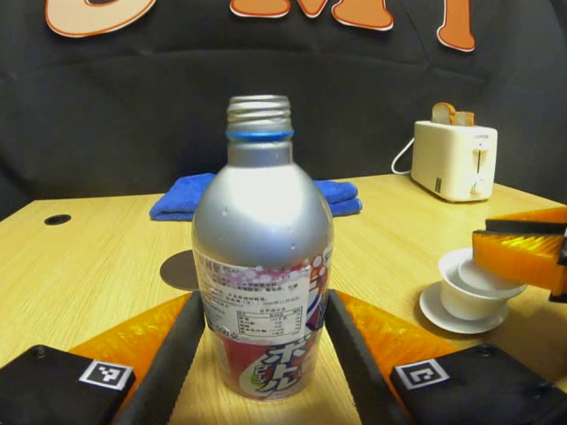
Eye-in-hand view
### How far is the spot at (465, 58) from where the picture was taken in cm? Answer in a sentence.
The spot at (465, 58) has a depth from the camera of 50.2 centimetres.

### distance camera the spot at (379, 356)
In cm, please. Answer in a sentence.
The spot at (379, 356) is at a depth of 9.2 centimetres.

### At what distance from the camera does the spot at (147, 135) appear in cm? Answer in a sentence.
The depth of the spot at (147, 135) is 49.1 centimetres.

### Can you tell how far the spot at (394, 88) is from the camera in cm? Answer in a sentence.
The spot at (394, 88) has a depth from the camera of 54.8 centimetres.

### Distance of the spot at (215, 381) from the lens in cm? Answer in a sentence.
Measured from the camera, the spot at (215, 381) is 16.4 centimetres away.

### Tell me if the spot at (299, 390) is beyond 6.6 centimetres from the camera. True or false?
True.

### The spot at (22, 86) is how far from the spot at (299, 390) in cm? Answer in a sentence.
The vector from the spot at (299, 390) to the spot at (22, 86) has a length of 66.5 centimetres.

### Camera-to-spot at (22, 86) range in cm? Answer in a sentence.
The distance between the camera and the spot at (22, 86) comes out to 33.5 centimetres.

